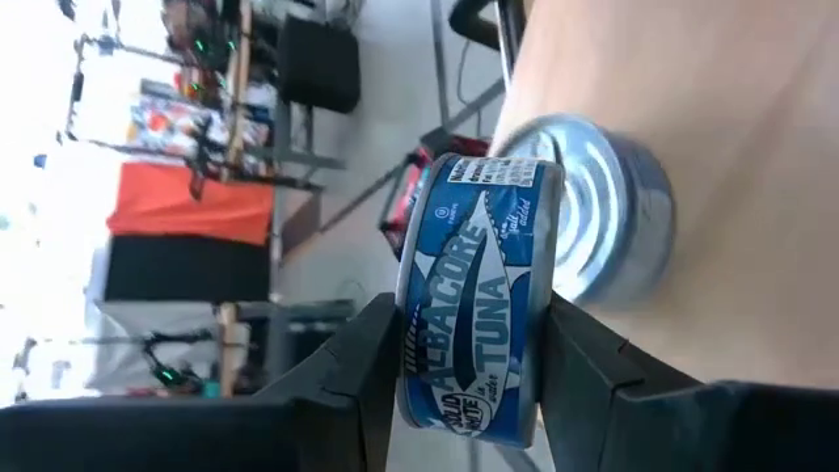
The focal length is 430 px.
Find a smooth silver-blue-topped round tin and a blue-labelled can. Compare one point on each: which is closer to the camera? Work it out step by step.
Smooth silver-blue-topped round tin: at (616, 231), depth ≈ 15.5 cm
Blue-labelled can: at (476, 268), depth ≈ 8.9 cm
Depths: 8.9 < 15.5
Closer to the camera: blue-labelled can
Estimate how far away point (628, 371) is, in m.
0.065
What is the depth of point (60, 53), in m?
2.399
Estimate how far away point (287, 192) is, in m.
2.902
